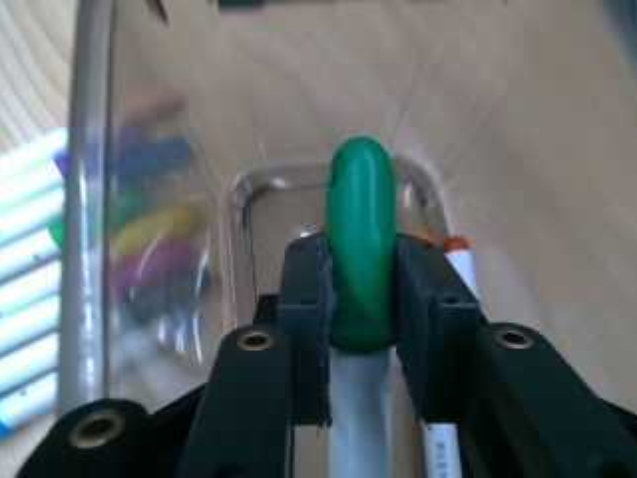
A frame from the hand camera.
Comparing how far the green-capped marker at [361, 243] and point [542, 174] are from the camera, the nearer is the green-capped marker at [361, 243].
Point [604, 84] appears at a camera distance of 13.8 cm.
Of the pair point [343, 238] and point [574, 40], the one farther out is point [574, 40].
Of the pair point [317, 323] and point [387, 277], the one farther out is point [387, 277].
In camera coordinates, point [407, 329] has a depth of 8.8 cm.
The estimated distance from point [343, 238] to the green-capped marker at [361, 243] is 0.5 cm.
